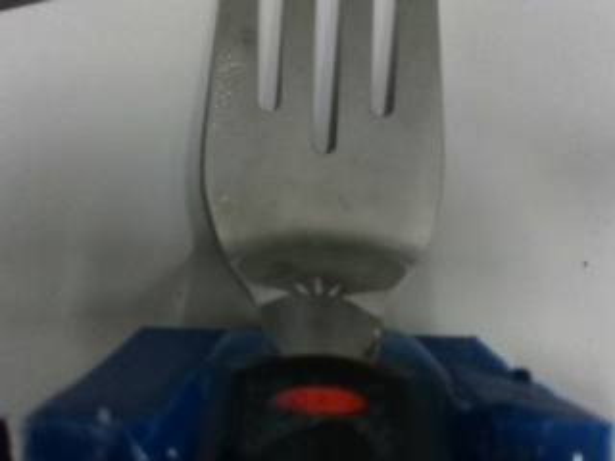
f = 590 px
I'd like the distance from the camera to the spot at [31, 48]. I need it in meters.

0.111 m.

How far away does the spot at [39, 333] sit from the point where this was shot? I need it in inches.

3.8 in.

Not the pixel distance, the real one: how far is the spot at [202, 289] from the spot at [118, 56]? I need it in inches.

1.9 in.

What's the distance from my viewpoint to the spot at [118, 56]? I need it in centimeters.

11.1 cm.

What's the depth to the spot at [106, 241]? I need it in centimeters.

10.1 cm.

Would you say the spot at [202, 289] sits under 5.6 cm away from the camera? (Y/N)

N.

